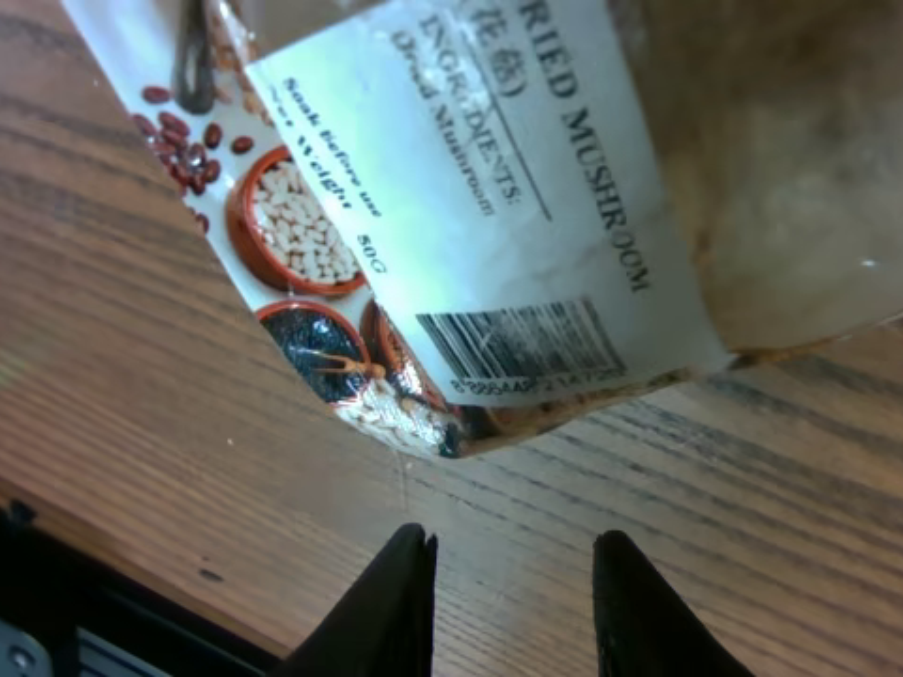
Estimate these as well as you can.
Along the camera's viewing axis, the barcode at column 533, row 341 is 7.0 cm out.
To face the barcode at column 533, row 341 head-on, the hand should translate 0.1 cm to the right and 4.1 cm up.
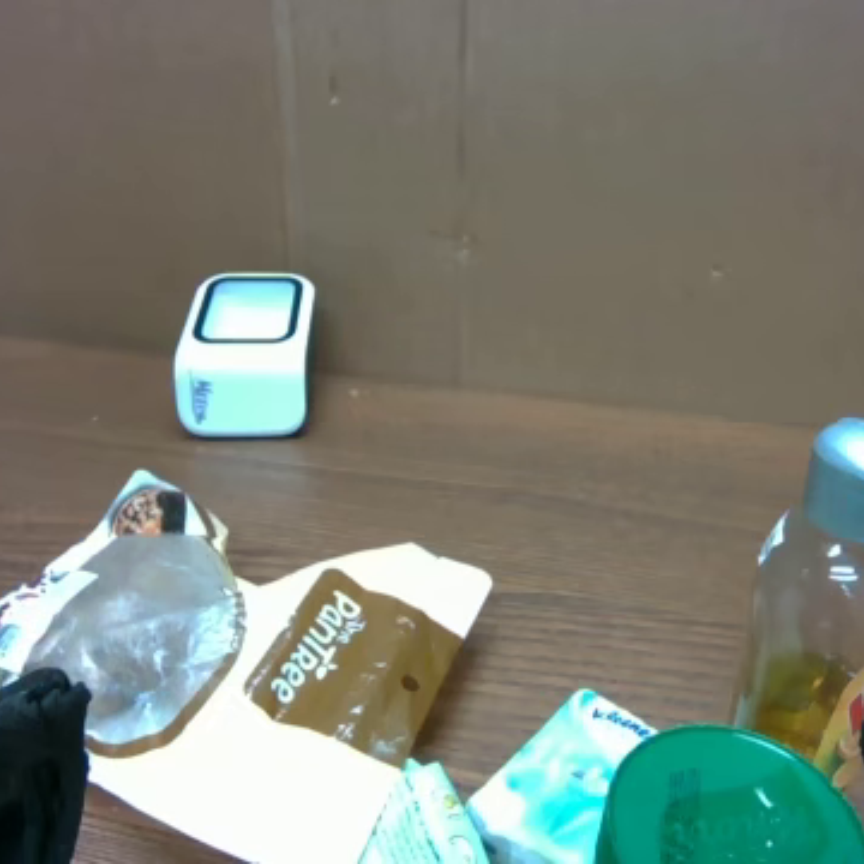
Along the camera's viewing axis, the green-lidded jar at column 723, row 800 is 20.2 cm out.
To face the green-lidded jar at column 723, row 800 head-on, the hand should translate 5.9 cm to the right and 10.1 cm down.
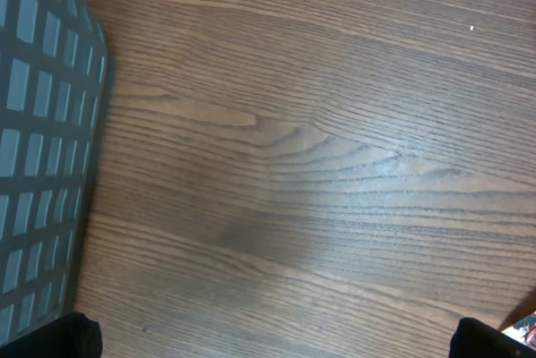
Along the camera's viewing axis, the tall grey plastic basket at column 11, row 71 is 19.2 cm out.
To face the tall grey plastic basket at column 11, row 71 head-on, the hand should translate 13.6 cm to the left and 5.1 cm up.
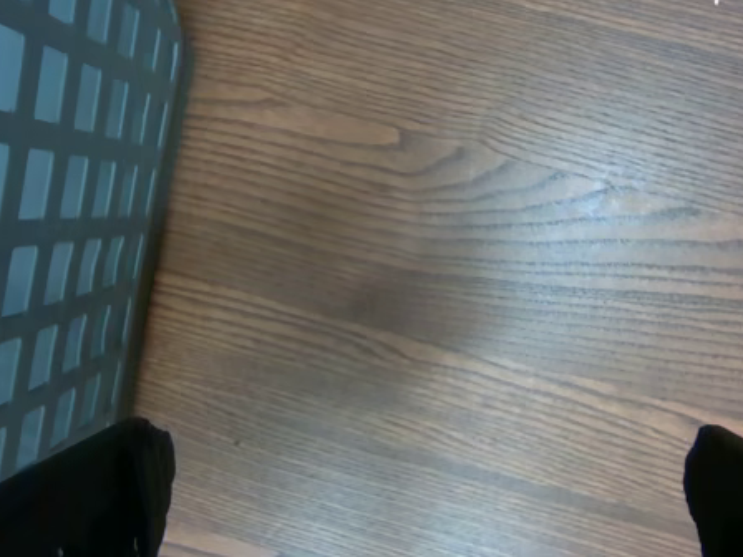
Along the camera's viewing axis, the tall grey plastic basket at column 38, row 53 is 18.9 cm out.
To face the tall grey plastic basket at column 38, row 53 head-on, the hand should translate 13.6 cm to the left and 5.5 cm up.
